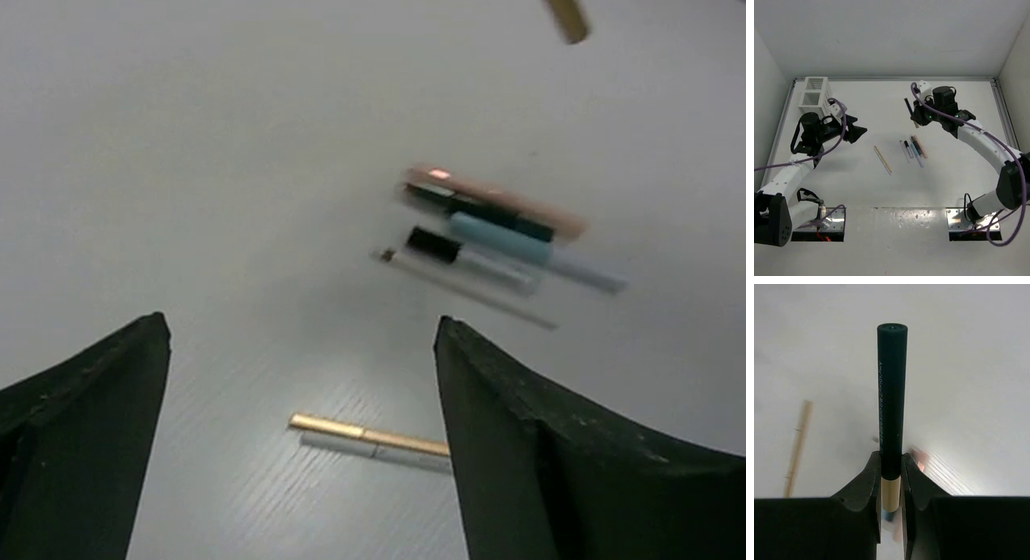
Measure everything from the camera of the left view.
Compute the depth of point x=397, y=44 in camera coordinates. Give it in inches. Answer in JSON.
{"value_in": 20.2}
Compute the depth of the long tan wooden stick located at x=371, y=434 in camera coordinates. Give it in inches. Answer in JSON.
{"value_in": 13.8}
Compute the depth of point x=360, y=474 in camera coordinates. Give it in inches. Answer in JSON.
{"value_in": 13.4}
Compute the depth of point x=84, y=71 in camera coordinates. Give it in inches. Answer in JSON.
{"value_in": 17.1}
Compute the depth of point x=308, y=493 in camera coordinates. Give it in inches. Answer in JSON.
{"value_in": 13.0}
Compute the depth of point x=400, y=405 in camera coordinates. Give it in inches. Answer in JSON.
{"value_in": 14.3}
